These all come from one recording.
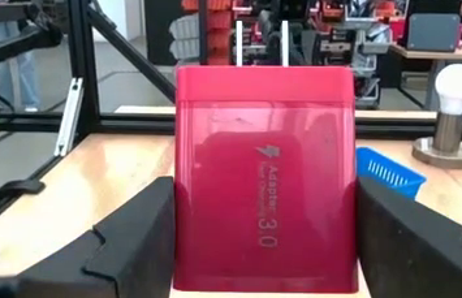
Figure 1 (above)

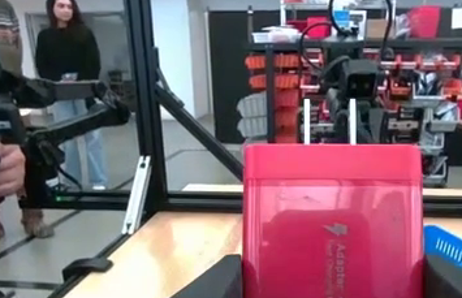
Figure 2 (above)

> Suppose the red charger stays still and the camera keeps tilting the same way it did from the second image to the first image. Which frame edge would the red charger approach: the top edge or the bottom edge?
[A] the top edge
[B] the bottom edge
[A] the top edge
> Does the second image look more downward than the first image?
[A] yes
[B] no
[B] no
